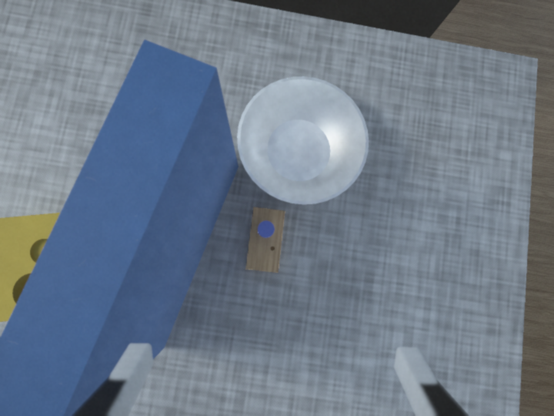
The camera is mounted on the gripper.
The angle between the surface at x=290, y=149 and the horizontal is 0°.
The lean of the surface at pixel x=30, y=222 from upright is 90°.
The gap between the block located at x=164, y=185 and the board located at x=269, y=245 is 0.031 m.
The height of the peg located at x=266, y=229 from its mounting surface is 0.012 m.
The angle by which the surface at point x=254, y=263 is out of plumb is 90°.
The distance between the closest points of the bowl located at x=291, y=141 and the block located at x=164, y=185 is 0.003 m.
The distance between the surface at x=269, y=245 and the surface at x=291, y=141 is 0.114 m.
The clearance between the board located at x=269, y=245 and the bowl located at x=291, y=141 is 0.015 m.
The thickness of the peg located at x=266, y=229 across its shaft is 0.016 m.
